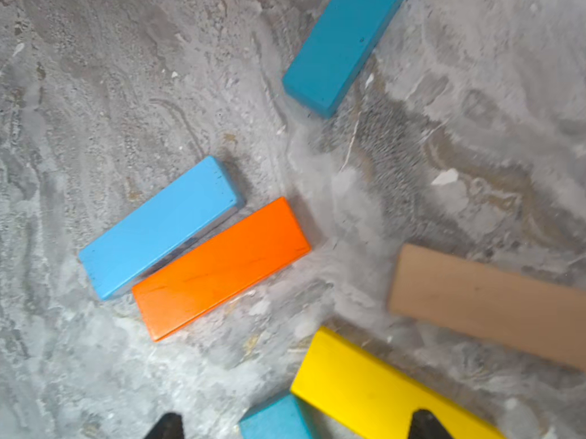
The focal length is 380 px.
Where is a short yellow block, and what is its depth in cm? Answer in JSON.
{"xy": [345, 382], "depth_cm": 17.2}
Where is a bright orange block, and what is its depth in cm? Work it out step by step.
Location: (262, 244)
Edges: (141, 315), (297, 223)
Size in the image = √((297 - 141)² + (315 - 223)²) = 181 px
Real size ≈ 8.9 cm
Distance = focal length × real size / size in the image = 380 × 8.9 / 181 = 18.7 cm
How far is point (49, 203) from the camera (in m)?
0.223
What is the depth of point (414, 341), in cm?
18.4
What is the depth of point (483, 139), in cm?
19.1
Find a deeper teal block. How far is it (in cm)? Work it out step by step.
Location: (357, 16)
Edges: (327, 6), (379, 38)
Size in the image = √((379 - 327)² + (38 - 6)²) = 61 px
Real size ≈ 3.2 cm
Distance = focal length × real size / size in the image = 380 × 3.2 / 61 = 19.9 cm
